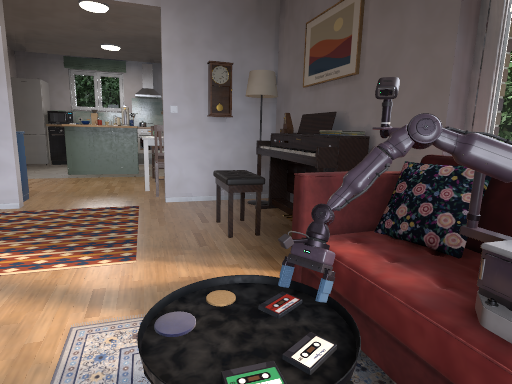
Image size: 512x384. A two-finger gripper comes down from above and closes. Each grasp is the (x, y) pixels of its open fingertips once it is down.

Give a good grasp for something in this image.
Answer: [[292, 344], [329, 364]]

